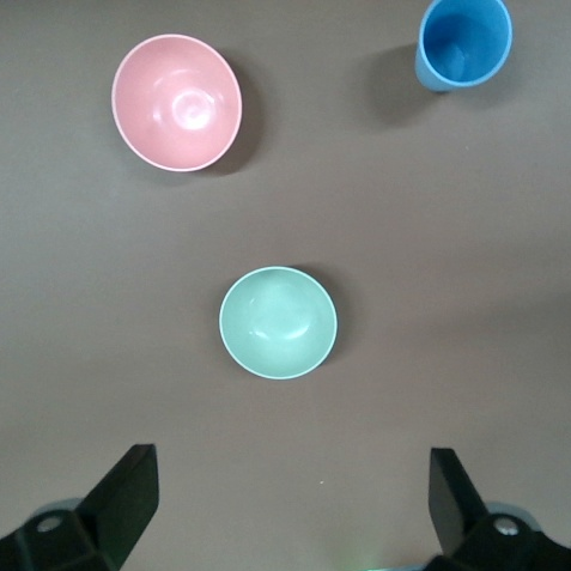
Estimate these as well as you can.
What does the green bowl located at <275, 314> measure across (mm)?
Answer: About 139 millimetres.
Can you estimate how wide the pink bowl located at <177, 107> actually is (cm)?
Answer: About 13.4 centimetres.
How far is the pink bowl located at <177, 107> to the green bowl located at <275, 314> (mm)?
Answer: About 266 millimetres.
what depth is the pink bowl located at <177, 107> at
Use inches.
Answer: About 20.4 inches.
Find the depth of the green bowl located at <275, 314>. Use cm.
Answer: About 58.4 centimetres.
